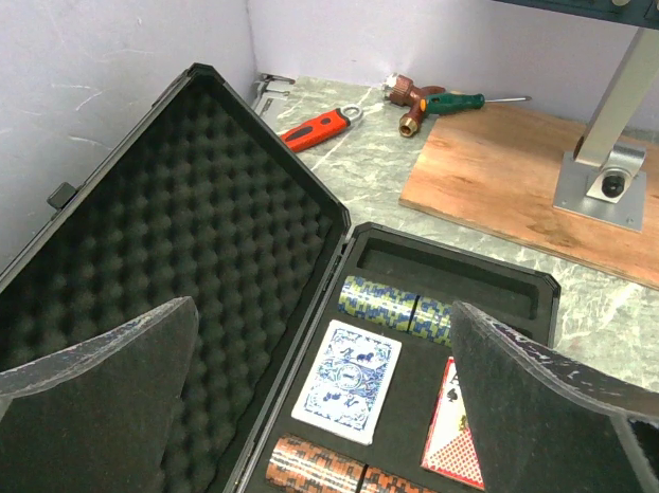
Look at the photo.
1. How wide do my fingers need to spread to hold the blue-backed card deck located at x=352, y=372 in m? Format: JSON
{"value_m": 0.064}
